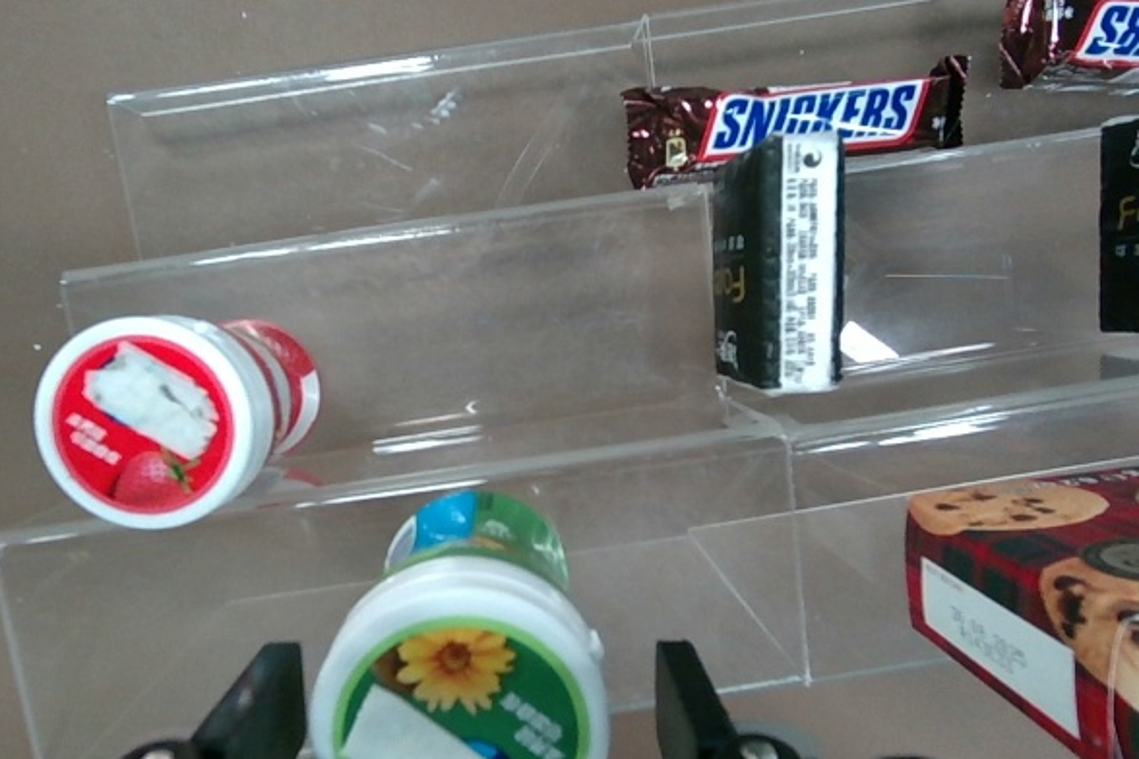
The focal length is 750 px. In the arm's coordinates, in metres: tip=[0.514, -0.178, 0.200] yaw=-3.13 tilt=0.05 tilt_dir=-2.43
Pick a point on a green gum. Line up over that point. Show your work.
Green gum: pixel (461, 703)
Spot straight below the gripper: (481, 662)
Gap right in the picture ~ -0.003 m
Gap up in the picture ~ 0.002 m
Picture right, in the arm's axes = (cos(yaw), sin(yaw)) = (cos(-3.13), sin(-3.13)) = (-1.000, -0.012)
Picture up, in the arm's axes = (-sin(yaw), cos(yaw)) = (0.012, -1.000)
Move = gap right * picture right + gap up * picture up = -0.003 * (-1.000, -0.012) + 0.002 * (0.012, -1.000) = (0.003, -0.002) m
Target = tip + move = (0.514, -0.178) + (0.003, -0.002) = (0.517, -0.180) m
Distance to move = sqrt(0.003**2 + (-0.002)**2) = 0.004 m
Lined up before the move (within 0.02 m)? 0.004 < 0.02, so yes
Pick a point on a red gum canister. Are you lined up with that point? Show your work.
Red gum canister: pixel (163, 415)
Spot straight below the gripper: (481, 662)
Gap right in the picture ~ -0.079 m
Gap up in the picture ~ 0.050 m
Picture right, in the arm's axes = (cos(yaw), sin(yaw)) = (cos(-3.13), sin(-3.13)) = (-1.000, -0.012)
Picture up, in the arm's axes = (-sin(yaw), cos(yaw)) = (0.012, -1.000)
Move = gap right * picture right + gap up * picture up = -0.079 * (-1.000, -0.012) + 0.050 * (0.012, -1.000) = (0.080, -0.049) m
Target = tip + move = (0.514, -0.178) + (0.080, -0.049) = (0.594, -0.227) m
Distance to move = sqrt(0.080**2 + (-0.049)**2) = 0.094 m
Lined up (within 0.02 m)? 0.094 >= 0.02, so no
